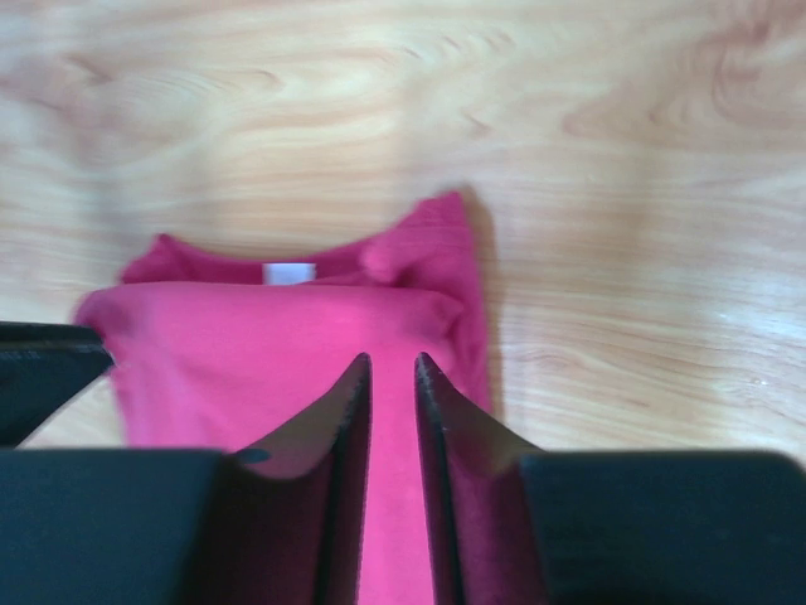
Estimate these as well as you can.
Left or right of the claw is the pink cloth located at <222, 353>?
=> left
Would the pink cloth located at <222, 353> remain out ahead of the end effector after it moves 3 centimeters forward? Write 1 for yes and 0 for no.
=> 1
